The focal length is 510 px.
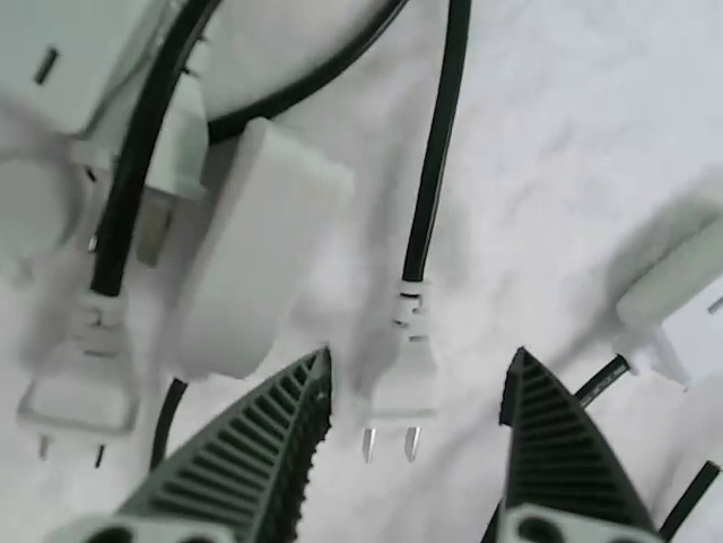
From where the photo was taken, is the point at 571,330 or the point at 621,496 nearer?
the point at 621,496

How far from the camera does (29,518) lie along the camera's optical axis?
5.26 inches

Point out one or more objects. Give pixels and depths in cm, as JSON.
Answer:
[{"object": "socket block", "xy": [253, 250], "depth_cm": 10.6}, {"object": "white plug", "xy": [402, 387], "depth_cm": 13.6}, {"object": "table", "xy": [565, 137], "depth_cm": 14.4}]

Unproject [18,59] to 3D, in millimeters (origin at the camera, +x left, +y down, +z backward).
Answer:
(67, -41, -99)

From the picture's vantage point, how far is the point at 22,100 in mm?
101

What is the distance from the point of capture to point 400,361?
13.4 cm

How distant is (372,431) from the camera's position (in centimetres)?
14.8

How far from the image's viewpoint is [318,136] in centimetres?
12.6

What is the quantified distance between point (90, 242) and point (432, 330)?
0.092 m

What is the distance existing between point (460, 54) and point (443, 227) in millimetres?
44

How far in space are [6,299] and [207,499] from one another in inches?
2.98

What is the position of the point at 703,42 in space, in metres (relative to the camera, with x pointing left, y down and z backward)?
(-0.099, -0.067, -0.148)

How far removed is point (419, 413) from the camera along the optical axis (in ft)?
0.454

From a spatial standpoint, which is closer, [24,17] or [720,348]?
[24,17]

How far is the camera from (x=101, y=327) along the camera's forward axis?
115 mm

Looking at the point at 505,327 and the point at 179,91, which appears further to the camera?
the point at 505,327

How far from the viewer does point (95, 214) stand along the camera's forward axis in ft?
0.386

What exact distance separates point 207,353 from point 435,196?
0.215 feet
